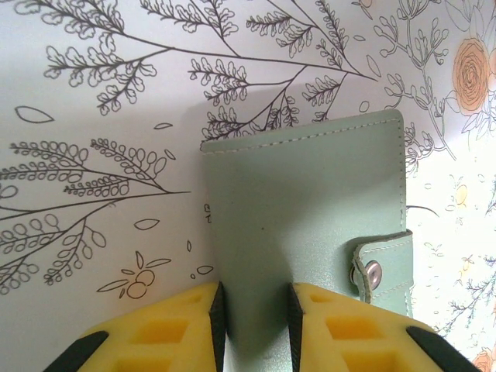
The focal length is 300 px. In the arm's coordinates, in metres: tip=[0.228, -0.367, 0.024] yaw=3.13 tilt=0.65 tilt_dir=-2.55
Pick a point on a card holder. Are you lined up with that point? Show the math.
Card holder: at (310, 201)
Going straight down, the gripper lands at: (256, 296)
Gap right in the image ≈ 0.014 m
Gap up in the image ≈ 0.029 m
Image right, in the arm's axes = (cos(yaw), sin(yaw)) = (cos(3.13), sin(3.13)) = (-1.000, 0.012)
Image up, in the arm's axes = (-sin(yaw), cos(yaw)) = (-0.012, -1.000)
Move = gap right × image right + gap up × image up = 0.014 × (-1.000, 0.012) + 0.029 × (-0.012, -1.000) = (-0.014, -0.029) m
New position = tip + move = (0.228, -0.367) + (-0.014, -0.029) = (0.214, -0.396) m
Length of the move = √((-0.014)² + (-0.029)²) = 0.032 m
Lined up (within 0.02 m)? 0.032 ≥ 0.02, so no
